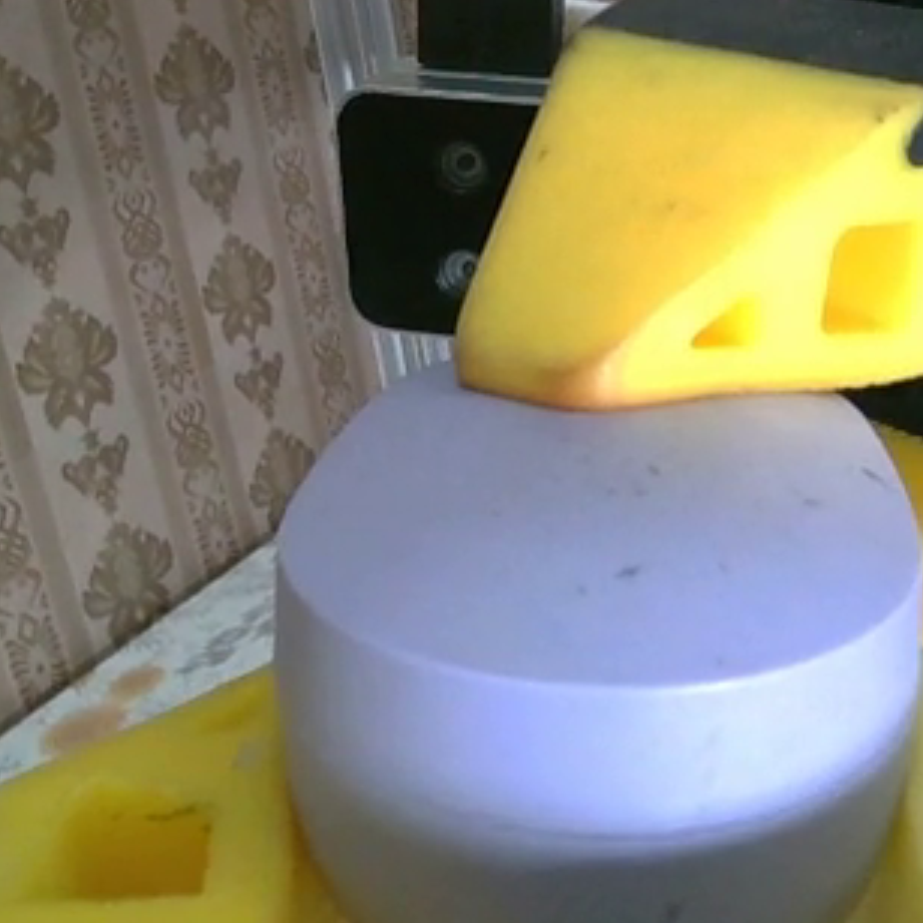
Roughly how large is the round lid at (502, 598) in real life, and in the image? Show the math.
Physical span ≈ 3.6 cm
Opposite edges: (278, 581), (917, 631)
Span in the image = √((917 - 278)² + (631 - 581)²) = 641 px
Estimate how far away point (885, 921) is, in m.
0.066
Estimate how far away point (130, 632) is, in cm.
68.2
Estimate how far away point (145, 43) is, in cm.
70.1
